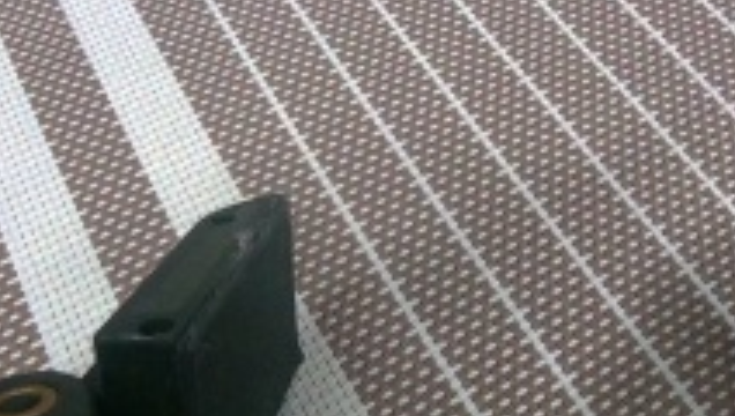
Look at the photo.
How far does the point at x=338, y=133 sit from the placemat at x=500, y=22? The distance is about 3.7 cm.
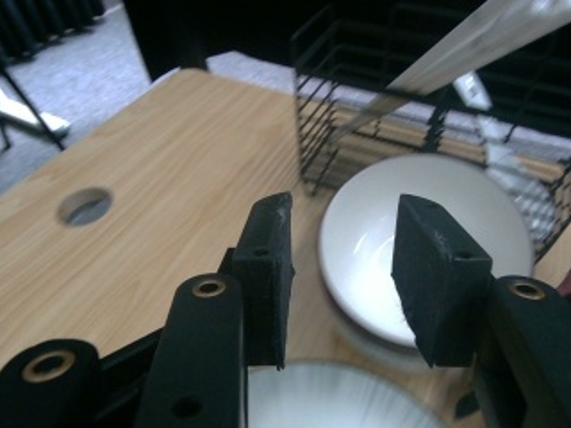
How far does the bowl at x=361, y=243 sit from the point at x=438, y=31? The distance is about 107.7 cm.
